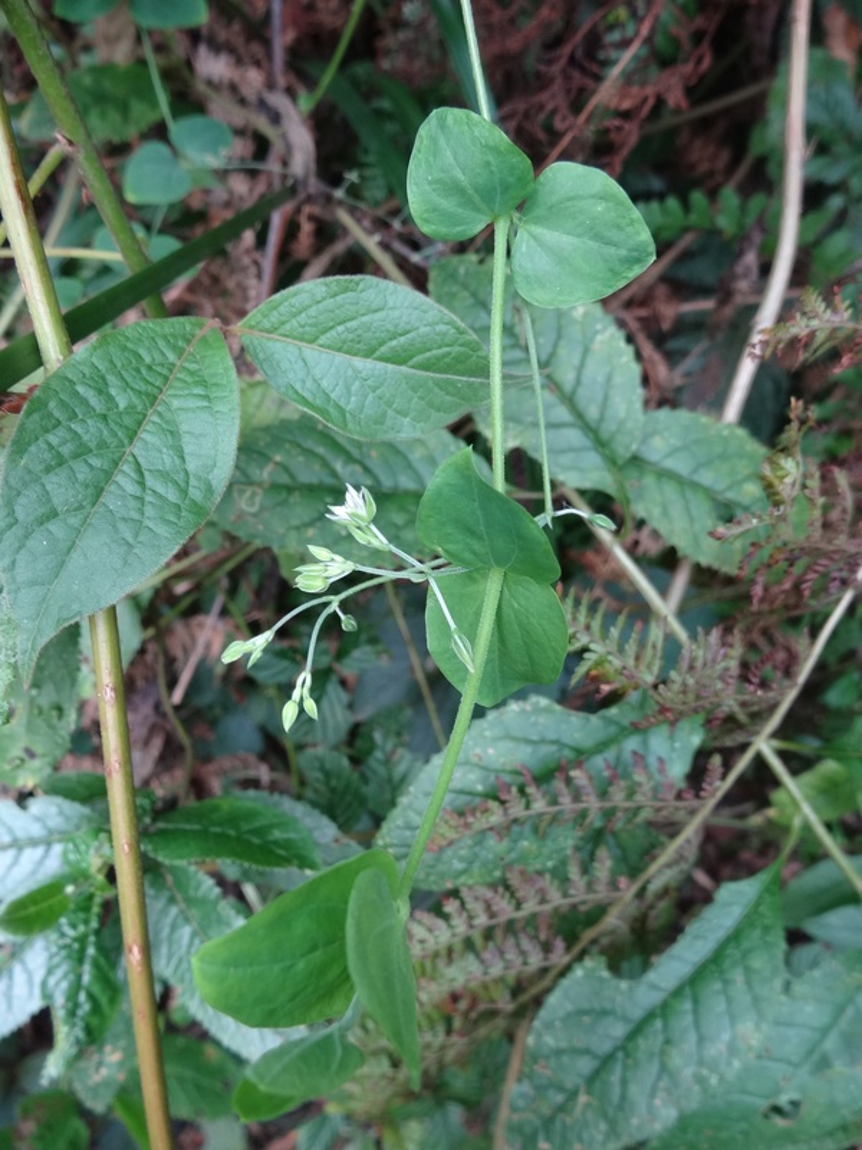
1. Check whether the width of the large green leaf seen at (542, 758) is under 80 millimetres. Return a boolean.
True
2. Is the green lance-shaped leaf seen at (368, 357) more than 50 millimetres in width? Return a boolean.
False
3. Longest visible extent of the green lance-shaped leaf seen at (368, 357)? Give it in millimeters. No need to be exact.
In real life, the green lance-shaped leaf seen at (368, 357) is about 47 millimetres long.
